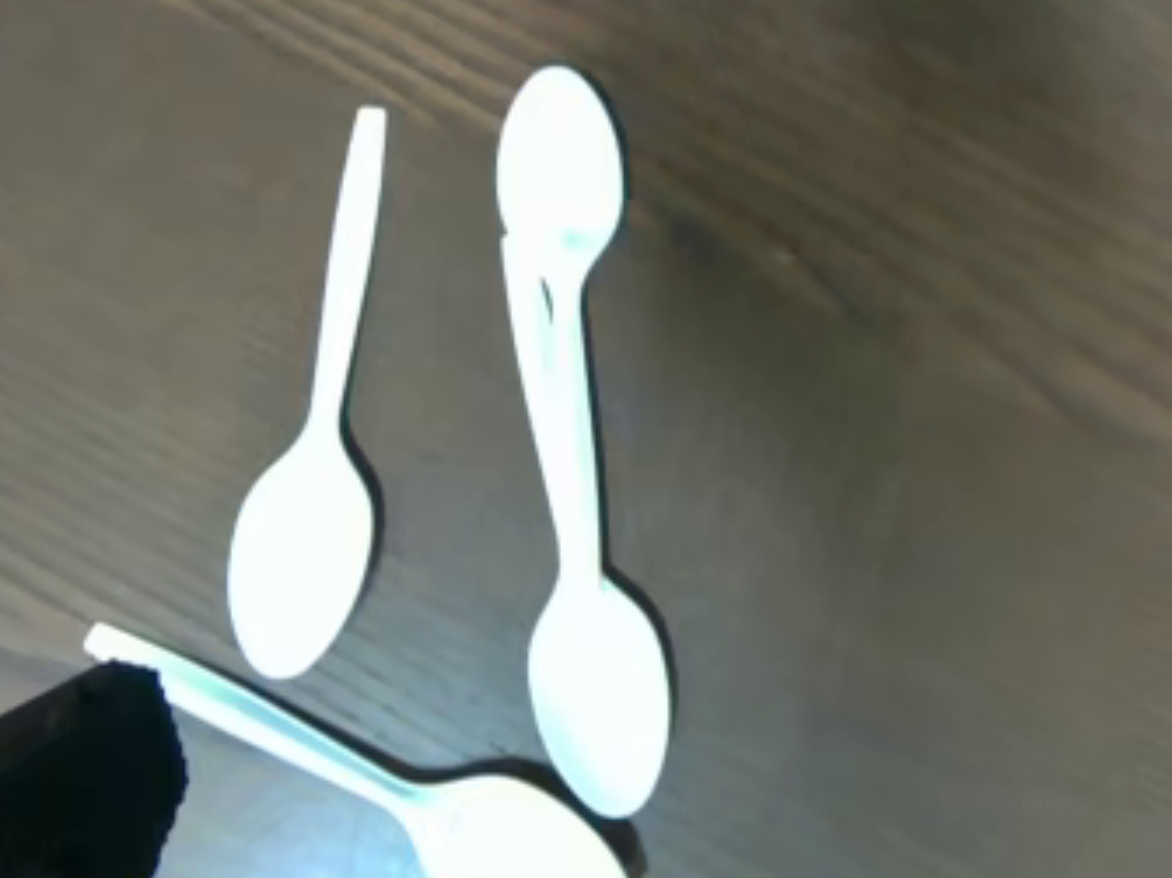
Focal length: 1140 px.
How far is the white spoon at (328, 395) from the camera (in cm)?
33.8
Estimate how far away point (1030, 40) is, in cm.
37.5
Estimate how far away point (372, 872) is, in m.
0.31
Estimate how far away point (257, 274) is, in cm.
34.2
